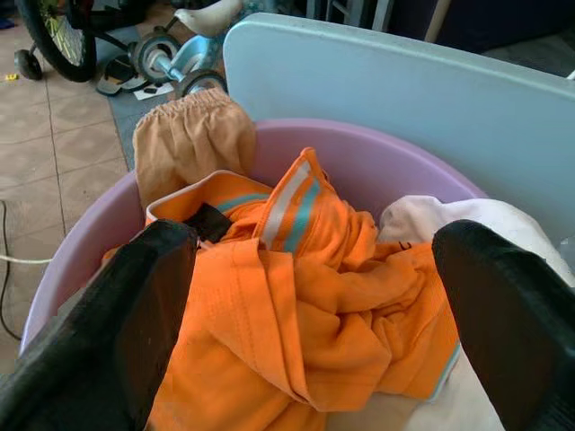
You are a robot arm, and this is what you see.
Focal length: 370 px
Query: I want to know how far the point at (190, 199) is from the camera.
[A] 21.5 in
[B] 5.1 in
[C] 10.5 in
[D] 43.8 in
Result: C
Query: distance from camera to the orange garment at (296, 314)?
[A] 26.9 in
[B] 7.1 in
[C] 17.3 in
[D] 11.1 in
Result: B
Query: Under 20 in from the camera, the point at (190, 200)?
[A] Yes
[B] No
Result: A
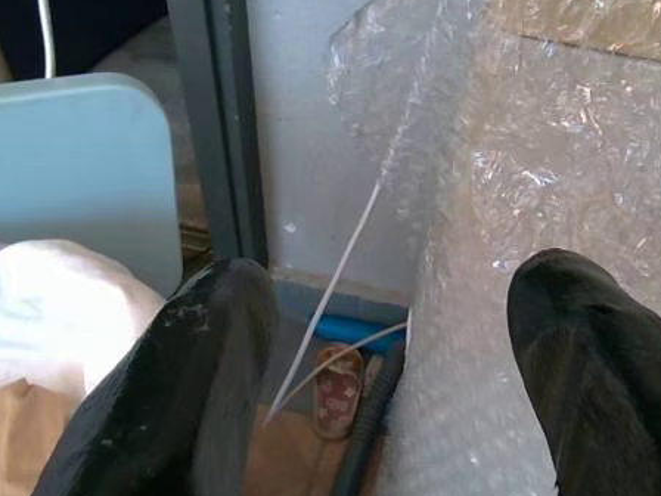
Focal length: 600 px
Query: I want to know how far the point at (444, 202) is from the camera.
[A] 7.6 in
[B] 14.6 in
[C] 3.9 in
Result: A
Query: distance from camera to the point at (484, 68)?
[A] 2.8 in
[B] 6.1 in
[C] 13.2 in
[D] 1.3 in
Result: B
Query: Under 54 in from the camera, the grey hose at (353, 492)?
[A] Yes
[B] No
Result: A
